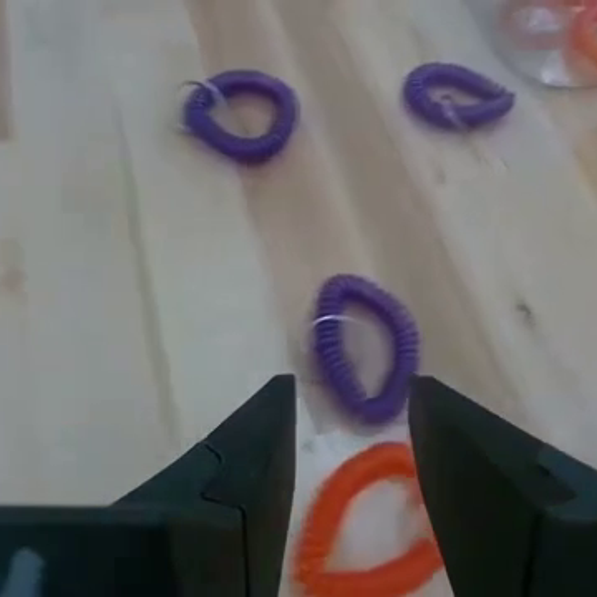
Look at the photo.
the purple spring keychain located at 345,289 - width: 38 mm.
